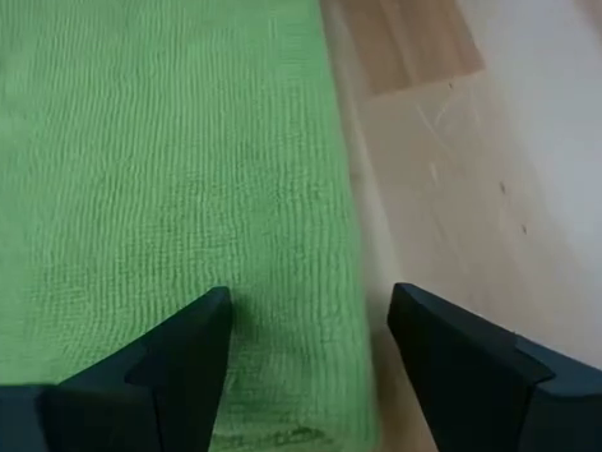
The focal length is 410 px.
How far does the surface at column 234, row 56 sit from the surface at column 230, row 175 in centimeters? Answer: 4.5 centimeters
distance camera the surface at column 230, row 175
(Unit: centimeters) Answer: 12.8 centimeters
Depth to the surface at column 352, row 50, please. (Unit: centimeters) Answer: 14.4 centimeters
